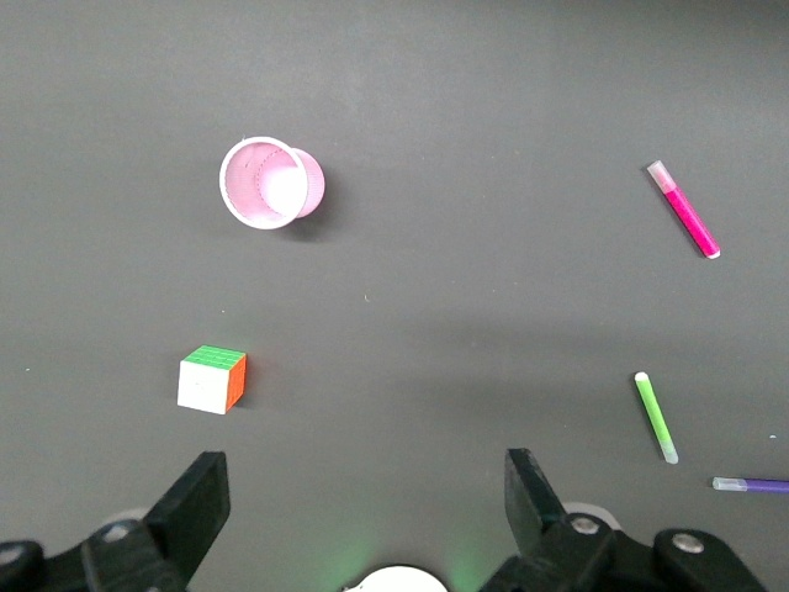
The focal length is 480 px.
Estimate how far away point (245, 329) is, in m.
0.621
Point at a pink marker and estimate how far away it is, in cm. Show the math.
Location: (692, 221)
Opposite edges: (652, 163), (716, 257)
Apparent span = √((716 - 652)² + (257 - 163)²) = 114 px
Physical span ≈ 13.3 cm
Depth = focal length × physical span / apparent span = 480 × 13.3 / 114 = 56.0 cm
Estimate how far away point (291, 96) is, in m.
0.547
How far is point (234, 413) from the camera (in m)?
0.652
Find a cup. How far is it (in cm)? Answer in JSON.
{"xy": [273, 184], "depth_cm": 56.3}
